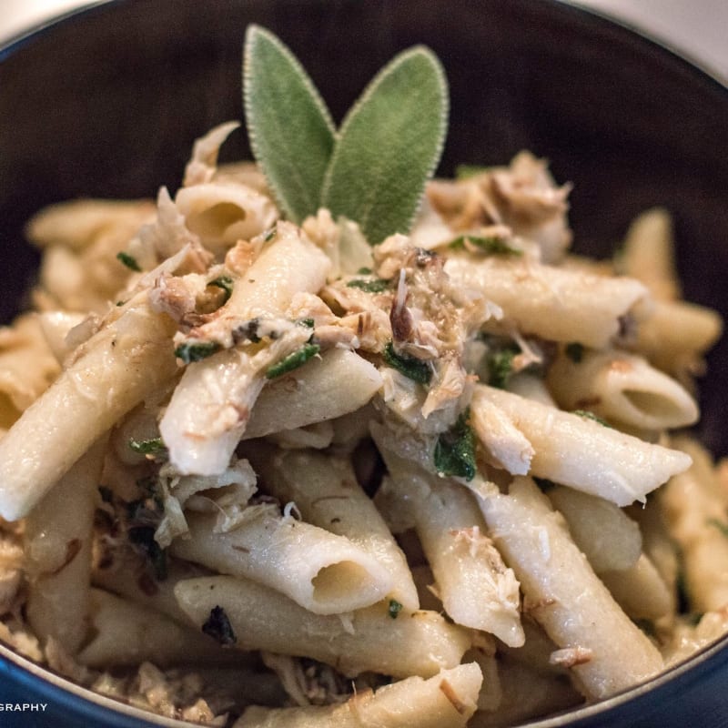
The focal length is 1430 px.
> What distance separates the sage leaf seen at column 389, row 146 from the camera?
approx. 26.8 cm
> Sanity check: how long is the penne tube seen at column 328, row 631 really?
approx. 4.3 cm
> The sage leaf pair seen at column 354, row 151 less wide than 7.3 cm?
yep
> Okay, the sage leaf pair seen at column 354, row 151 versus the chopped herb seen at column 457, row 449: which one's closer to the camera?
the chopped herb
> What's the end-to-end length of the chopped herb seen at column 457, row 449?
approx. 1.0 cm
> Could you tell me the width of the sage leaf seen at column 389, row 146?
approx. 1.9 cm
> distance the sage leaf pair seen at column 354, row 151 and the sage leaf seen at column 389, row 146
approx. 0.7 cm
